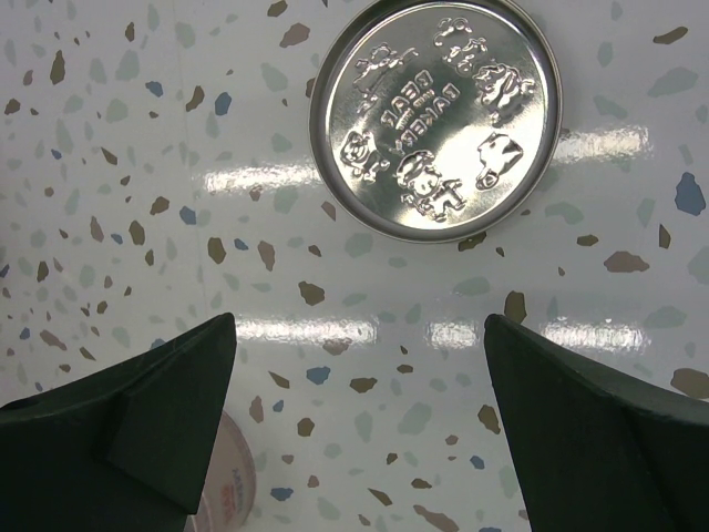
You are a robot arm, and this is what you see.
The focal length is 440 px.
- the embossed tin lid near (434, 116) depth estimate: 246 mm
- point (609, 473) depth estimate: 74 mm
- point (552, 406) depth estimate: 97 mm
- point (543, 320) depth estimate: 247 mm
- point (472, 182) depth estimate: 244 mm
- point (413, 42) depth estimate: 243 mm
